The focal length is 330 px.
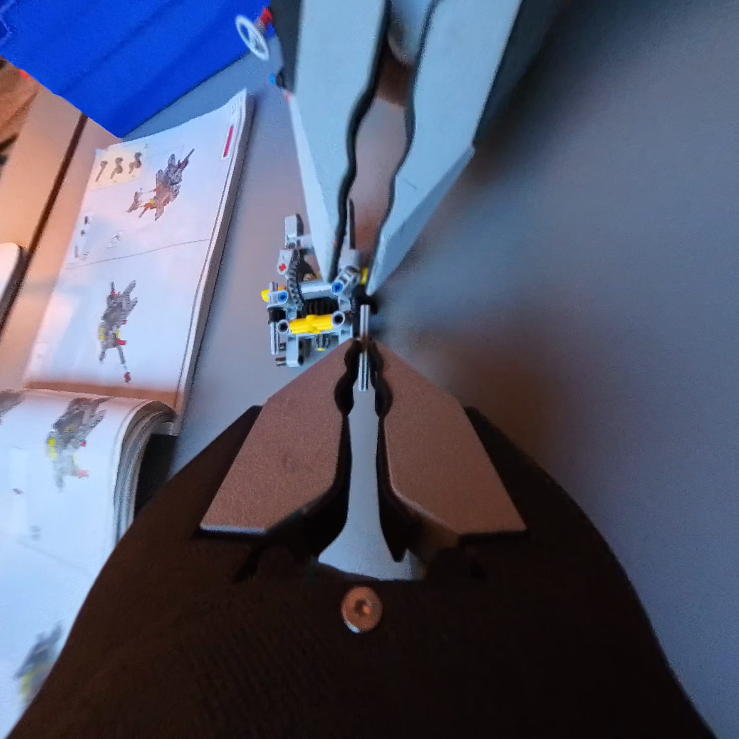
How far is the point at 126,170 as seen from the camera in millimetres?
316

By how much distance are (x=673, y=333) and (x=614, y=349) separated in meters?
0.020

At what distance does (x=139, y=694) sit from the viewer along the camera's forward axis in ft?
0.134

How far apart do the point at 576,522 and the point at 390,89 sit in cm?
18.7

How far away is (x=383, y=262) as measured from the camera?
13.7 centimetres

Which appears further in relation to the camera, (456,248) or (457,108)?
(456,248)

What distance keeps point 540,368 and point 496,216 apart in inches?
3.22

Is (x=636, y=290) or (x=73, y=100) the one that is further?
(x=73, y=100)

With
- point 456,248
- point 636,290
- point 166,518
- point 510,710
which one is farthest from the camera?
point 456,248

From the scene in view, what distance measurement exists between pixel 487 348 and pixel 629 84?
145 mm

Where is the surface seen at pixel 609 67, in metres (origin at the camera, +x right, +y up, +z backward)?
(0.119, 0.150, -0.171)

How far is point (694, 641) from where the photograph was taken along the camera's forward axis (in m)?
0.107

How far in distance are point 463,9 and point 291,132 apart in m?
0.181

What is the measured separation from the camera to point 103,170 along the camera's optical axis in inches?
12.96

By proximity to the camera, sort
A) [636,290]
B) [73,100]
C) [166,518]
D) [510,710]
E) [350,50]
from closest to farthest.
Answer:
[510,710], [166,518], [350,50], [636,290], [73,100]

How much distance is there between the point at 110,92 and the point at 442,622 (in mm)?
463

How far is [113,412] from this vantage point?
189 millimetres

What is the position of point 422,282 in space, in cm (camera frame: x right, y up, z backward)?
(2.8, 4.6, -17.7)

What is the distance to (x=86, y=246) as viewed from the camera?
30.8 centimetres

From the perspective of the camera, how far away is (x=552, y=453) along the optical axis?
5.34 inches

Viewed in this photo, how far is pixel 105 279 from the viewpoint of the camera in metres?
0.279

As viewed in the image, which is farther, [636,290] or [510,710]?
[636,290]

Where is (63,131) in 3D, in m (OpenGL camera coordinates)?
(-0.377, 0.293, -0.414)
